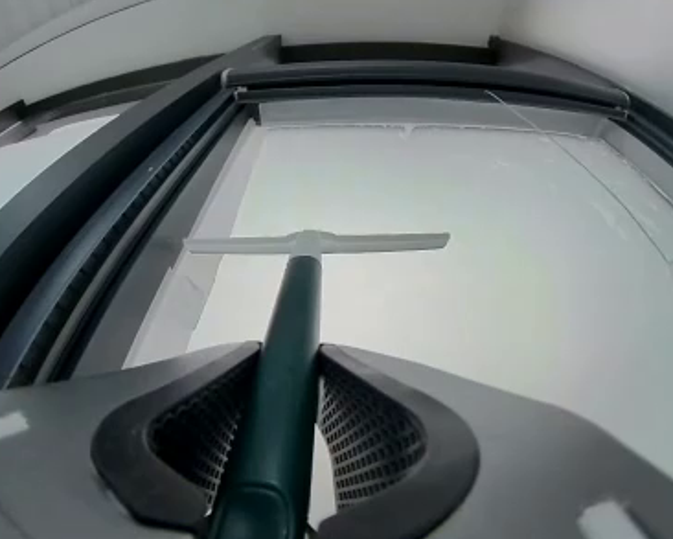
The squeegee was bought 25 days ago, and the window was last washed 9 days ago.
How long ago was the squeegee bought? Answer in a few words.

25 days ago

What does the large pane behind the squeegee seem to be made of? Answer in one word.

Glass

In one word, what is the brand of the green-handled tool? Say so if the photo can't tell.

Unknown

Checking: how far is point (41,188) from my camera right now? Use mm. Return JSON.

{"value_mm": 142}

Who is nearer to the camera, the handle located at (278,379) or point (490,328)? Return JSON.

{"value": "handle located at (278,379)"}

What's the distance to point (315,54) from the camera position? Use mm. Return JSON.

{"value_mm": 878}

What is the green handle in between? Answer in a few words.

The two dark gripper fingers

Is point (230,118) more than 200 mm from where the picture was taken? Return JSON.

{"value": true}

